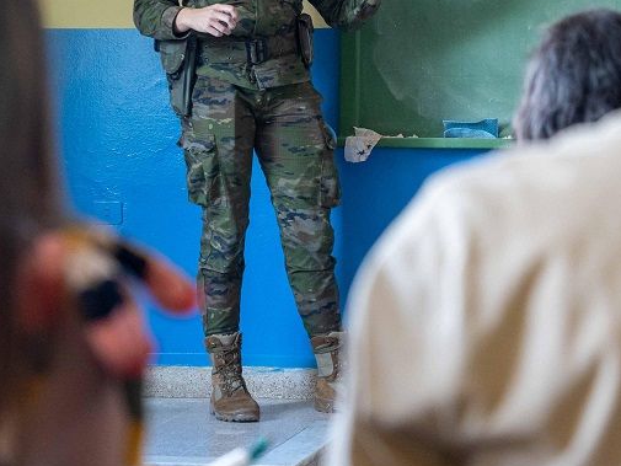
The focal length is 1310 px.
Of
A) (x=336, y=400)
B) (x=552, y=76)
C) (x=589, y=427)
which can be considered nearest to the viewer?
(x=589, y=427)

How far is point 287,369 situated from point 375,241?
528 millimetres

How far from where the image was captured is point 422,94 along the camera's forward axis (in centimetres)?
441

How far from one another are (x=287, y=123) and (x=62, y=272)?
3.41 m

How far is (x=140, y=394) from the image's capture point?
33.2 inches

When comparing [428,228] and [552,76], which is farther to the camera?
[552,76]

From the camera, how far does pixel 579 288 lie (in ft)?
2.19

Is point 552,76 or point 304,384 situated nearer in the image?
point 552,76

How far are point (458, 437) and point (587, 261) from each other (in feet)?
0.42

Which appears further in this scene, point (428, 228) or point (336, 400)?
point (336, 400)

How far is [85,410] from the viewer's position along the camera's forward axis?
77 centimetres

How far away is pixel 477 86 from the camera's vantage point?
4391 mm

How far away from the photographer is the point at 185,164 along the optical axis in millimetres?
4476

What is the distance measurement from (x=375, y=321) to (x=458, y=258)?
6cm

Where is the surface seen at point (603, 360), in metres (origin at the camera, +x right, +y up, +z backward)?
(0.15, -0.07, -0.66)

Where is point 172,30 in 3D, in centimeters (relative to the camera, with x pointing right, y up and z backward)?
(-42, 63, -407)

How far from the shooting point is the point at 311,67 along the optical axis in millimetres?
4420

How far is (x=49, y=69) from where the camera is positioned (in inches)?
31.3

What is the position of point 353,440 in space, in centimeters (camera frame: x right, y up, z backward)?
(2, -12, -75)

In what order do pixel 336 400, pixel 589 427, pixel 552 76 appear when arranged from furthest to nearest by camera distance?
pixel 336 400
pixel 552 76
pixel 589 427

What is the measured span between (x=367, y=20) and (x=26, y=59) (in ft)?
11.6

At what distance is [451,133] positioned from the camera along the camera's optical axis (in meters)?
4.38

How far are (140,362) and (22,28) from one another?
20cm
